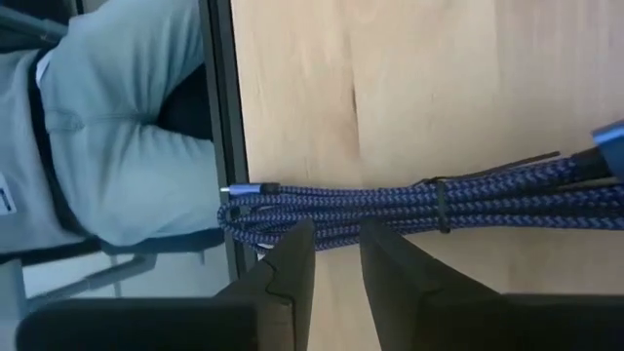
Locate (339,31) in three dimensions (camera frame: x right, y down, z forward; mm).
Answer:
(11, -55, 119)

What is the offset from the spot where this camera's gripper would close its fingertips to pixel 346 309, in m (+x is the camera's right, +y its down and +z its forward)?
(0.005, 0.036, 0.021)

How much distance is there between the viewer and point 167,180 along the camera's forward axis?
49.2cm

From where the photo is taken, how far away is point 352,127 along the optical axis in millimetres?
120

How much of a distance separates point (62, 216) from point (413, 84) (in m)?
0.64

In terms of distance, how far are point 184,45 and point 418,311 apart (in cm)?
54.8

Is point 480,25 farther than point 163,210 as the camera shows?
No

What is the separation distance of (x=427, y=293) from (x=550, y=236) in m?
0.06

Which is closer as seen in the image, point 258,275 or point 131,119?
point 258,275

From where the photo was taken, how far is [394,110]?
0.11 meters

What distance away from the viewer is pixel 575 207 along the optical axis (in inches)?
3.24

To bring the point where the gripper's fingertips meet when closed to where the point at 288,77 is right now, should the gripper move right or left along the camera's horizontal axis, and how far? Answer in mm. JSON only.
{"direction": "left", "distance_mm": 19}

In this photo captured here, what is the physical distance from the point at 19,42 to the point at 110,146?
334 millimetres

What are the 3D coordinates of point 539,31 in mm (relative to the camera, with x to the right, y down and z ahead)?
(65, -41, 88)

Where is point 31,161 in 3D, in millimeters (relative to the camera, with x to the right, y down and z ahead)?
(-430, -26, 485)

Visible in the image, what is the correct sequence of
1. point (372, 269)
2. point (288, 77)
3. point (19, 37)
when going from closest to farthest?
point (372, 269), point (288, 77), point (19, 37)

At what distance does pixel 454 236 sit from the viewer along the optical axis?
10.4 centimetres

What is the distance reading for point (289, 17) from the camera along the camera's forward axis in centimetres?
13.0

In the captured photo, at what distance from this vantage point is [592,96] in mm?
84

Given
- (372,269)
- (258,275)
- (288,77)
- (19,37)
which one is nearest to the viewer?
(258,275)

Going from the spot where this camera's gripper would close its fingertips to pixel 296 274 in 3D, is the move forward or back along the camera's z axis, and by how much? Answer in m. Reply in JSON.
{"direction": "back", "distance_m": 0.043}

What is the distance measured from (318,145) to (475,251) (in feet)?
0.22

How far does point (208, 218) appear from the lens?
1.712 feet

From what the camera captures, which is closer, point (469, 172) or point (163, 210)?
point (469, 172)

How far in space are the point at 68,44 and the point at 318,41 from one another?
1.800 feet

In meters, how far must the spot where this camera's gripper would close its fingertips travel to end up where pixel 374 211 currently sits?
0.01

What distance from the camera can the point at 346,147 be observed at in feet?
0.40
